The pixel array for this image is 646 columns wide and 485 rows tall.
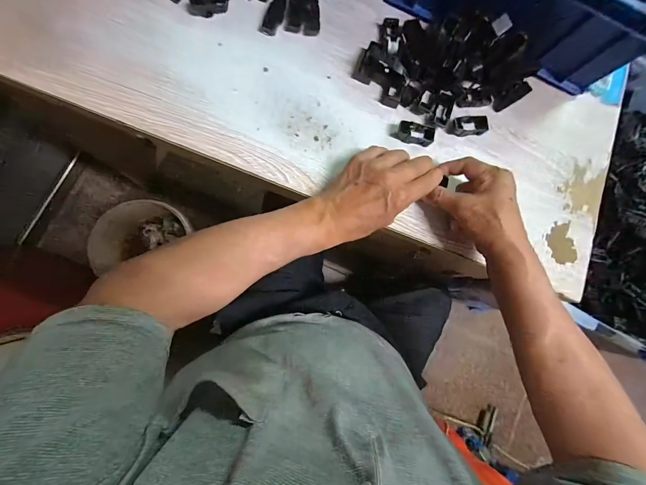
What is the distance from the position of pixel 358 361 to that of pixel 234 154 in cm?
28.9

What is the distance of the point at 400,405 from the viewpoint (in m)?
0.30

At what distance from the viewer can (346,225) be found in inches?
13.46

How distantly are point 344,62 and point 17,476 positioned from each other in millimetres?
478

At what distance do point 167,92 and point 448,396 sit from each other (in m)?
1.28

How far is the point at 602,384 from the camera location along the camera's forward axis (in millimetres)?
274

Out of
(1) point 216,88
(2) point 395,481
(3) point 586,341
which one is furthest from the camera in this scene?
(1) point 216,88

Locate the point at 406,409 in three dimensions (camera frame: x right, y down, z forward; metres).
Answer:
(0.081, 0.162, 0.292)

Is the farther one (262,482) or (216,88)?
(216,88)

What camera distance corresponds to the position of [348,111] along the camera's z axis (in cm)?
40.5

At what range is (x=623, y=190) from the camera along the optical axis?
1.730ft

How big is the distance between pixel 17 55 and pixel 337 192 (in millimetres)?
426

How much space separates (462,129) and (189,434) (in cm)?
45.4

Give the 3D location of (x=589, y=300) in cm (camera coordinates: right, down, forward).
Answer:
(48.7, 10.6, 55.0)

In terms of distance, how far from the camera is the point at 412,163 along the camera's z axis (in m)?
0.37

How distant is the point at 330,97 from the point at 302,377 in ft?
1.13

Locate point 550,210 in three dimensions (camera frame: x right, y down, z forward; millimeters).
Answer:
(321, -46, 424)

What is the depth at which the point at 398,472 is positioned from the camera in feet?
0.72

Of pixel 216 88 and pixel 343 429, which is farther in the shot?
pixel 216 88

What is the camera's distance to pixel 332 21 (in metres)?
0.41

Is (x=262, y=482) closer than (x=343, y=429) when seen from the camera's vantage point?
Yes

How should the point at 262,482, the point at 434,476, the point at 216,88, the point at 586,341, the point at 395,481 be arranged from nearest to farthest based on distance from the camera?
the point at 262,482
the point at 395,481
the point at 434,476
the point at 586,341
the point at 216,88

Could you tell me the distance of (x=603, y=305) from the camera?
557mm
